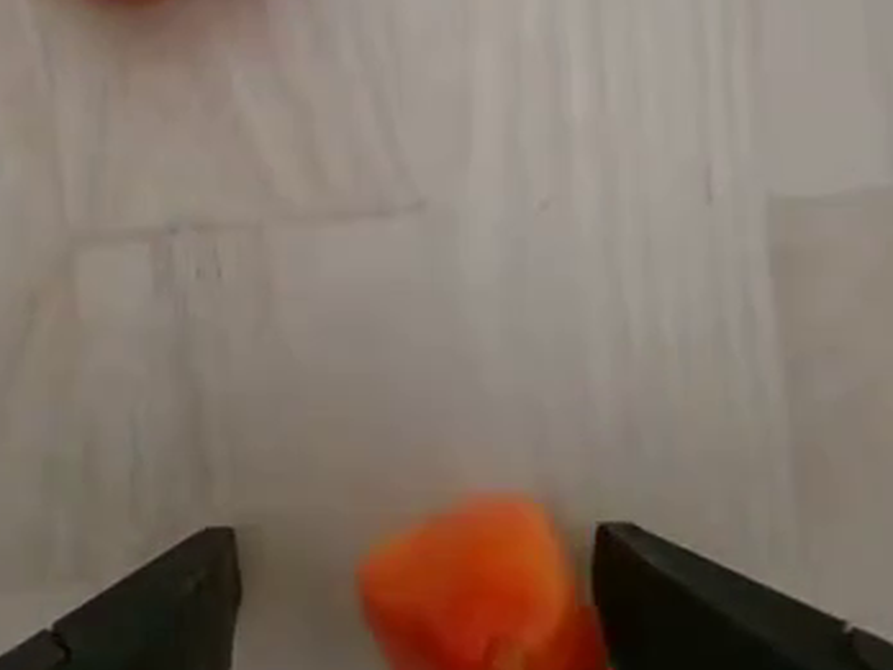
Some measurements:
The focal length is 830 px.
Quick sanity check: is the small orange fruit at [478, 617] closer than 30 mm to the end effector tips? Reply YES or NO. YES
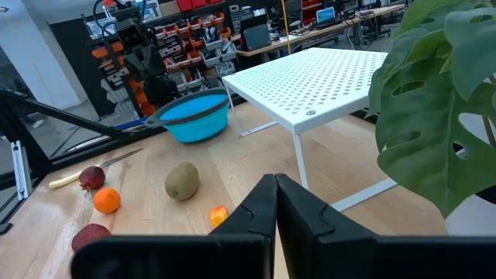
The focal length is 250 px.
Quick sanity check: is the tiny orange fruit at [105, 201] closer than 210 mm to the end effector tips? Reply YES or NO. NO
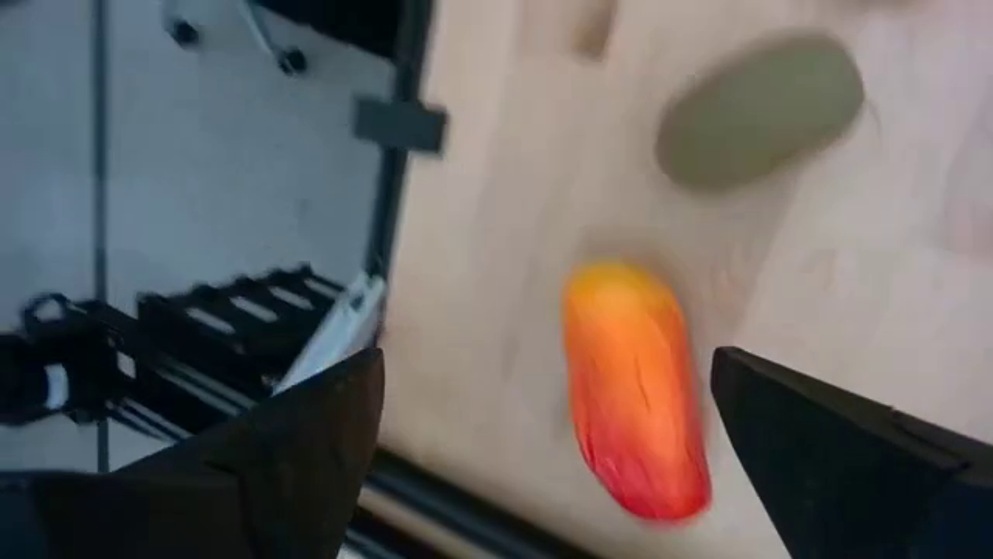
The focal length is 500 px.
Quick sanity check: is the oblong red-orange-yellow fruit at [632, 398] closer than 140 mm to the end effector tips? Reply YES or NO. YES
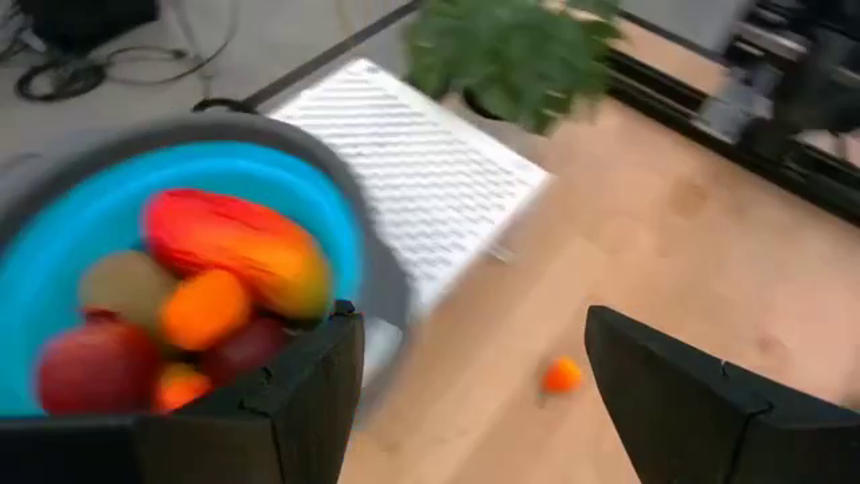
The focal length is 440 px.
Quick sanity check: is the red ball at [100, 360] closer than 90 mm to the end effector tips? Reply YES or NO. NO
